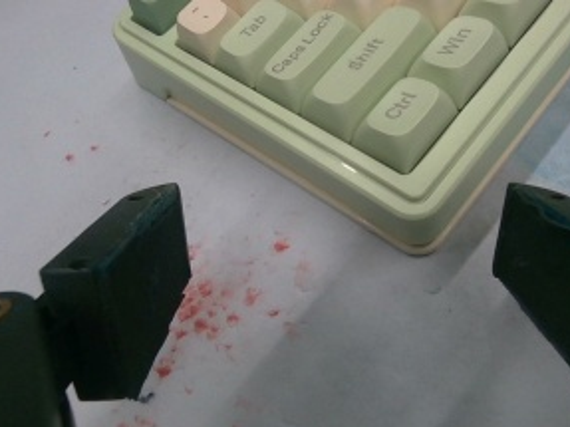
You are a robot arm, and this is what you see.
I'm curious how wide the Ctrl key seen at 400,130 is. Tell me briefly.
Answer:
Around 2.2 centimetres across.
If I'm looking through this camera, how far away is the keyboard seen at 382,96? Tell me briefly.
Answer:
11.4 centimetres from the camera.
